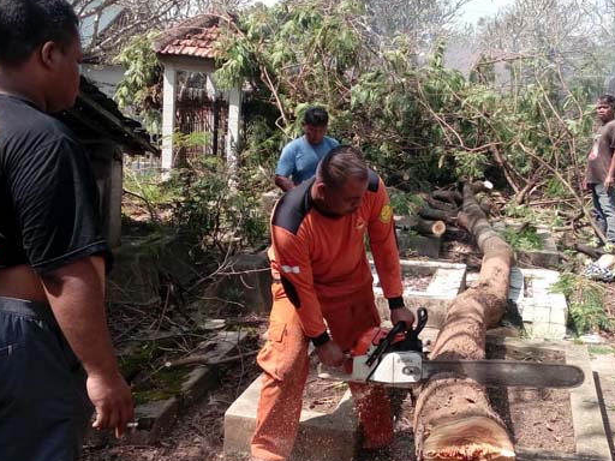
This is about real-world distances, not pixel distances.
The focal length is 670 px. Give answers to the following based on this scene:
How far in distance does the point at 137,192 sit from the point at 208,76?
12.4 feet

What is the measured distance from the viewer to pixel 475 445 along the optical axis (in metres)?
2.92

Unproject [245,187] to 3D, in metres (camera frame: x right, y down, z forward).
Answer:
(-0.86, -0.60, 9.46)

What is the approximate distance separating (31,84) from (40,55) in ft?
0.28

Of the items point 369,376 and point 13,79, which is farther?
point 369,376

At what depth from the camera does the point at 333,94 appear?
1062cm

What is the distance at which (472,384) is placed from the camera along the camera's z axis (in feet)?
10.7

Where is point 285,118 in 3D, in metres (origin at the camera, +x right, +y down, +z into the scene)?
(-0.36, -1.83, 10.93)

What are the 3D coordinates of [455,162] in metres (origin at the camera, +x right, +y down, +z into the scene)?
(2.47, -1.13, 11.06)

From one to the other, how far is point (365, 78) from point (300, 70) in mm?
1095

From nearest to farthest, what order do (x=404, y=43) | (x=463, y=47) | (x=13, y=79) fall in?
1. (x=13, y=79)
2. (x=404, y=43)
3. (x=463, y=47)

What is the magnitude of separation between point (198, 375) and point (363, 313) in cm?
166

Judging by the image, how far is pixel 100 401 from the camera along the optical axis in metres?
1.88

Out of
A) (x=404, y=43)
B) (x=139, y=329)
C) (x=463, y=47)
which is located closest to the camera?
(x=139, y=329)

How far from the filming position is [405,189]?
10.7m

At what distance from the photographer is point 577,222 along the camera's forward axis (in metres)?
9.15

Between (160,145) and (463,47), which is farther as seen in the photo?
(463,47)

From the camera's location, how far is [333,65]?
10.6 metres

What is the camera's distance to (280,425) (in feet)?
11.2

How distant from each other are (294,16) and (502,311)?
674 centimetres

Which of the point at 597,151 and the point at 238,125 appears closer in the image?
the point at 597,151

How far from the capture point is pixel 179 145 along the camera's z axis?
1062cm

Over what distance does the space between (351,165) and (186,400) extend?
2219mm
